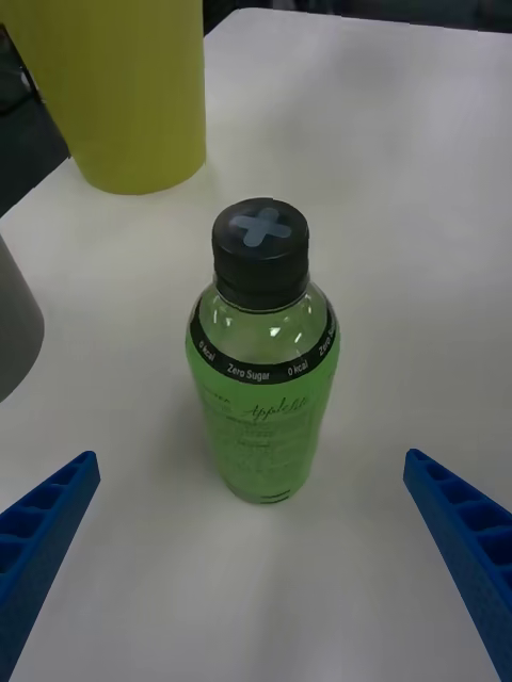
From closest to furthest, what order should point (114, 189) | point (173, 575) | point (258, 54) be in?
point (173, 575) < point (114, 189) < point (258, 54)

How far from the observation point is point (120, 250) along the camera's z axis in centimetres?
42.5

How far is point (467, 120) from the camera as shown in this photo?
1.809 feet

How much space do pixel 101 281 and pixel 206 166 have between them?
210 millimetres

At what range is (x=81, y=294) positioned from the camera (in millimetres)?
392

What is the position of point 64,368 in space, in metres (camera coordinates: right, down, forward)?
(-0.156, 0.021, 0.343)

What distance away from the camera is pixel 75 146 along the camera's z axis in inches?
17.66

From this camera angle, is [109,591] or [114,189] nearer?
[109,591]

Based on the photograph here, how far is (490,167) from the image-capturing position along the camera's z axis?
19.21 inches

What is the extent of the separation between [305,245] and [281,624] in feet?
0.711

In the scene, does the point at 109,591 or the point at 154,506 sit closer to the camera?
the point at 109,591

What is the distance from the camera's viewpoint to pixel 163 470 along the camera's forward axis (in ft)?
0.950

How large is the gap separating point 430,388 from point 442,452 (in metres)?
0.051

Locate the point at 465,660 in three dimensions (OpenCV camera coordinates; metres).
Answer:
(0.112, 0.169, 0.221)

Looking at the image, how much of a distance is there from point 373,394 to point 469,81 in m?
0.572

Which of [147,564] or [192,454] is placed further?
[192,454]

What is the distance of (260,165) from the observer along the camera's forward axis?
0.506 m

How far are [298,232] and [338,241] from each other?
31.2 centimetres

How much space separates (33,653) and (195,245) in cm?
34.0

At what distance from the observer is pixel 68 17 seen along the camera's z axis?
32.8 centimetres

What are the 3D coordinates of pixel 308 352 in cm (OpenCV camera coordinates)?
(1.9, 0.3, 14.9)

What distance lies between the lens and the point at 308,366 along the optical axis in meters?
0.150

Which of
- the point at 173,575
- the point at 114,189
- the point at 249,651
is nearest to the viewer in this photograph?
the point at 249,651
